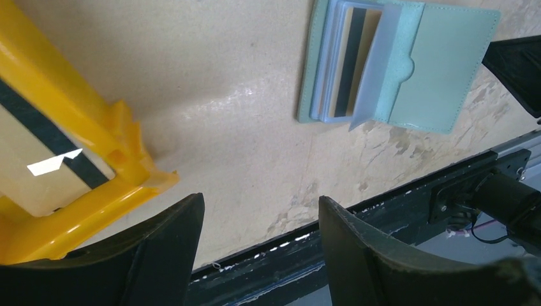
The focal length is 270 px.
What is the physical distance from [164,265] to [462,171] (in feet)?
1.419

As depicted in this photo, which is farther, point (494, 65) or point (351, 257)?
point (494, 65)

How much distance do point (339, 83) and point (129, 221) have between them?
0.689 feet

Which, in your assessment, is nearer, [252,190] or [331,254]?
[331,254]

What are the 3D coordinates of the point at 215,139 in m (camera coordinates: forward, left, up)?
(0.223, 0.048, 0.013)

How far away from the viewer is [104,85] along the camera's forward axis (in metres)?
0.174

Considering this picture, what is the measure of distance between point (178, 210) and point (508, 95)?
438 mm

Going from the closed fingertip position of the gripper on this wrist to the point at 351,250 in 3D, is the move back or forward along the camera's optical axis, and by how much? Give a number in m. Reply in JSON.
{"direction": "back", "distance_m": 0.062}

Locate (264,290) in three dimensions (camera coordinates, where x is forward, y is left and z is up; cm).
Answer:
(33.4, 1.3, -16.5)

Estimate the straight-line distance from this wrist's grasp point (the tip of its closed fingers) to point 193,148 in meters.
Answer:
0.095

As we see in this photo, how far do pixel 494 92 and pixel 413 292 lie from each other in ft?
1.311

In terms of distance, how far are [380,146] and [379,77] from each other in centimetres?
9.5

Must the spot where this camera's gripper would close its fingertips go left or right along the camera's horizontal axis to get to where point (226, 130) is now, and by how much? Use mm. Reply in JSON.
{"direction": "left", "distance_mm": 31}

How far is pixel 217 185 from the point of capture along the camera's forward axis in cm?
24.4

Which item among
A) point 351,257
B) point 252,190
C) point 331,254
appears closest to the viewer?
point 351,257

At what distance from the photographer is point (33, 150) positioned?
0.505ft

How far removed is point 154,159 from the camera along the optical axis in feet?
0.689

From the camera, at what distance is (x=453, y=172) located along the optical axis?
388 mm

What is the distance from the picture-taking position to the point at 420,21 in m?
0.216

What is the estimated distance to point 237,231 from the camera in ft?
0.921

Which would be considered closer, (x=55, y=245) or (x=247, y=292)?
(x=55, y=245)

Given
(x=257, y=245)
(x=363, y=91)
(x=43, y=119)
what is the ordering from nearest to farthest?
(x=43, y=119) < (x=363, y=91) < (x=257, y=245)

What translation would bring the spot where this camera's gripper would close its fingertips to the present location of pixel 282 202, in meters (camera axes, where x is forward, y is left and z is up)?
(0.138, -0.016, -0.025)

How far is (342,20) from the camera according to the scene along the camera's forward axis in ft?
0.683

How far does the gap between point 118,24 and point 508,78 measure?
29.7 centimetres

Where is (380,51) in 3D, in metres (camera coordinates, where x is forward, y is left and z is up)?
(0.220, -0.086, 0.084)

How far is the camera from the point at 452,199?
40.7 centimetres
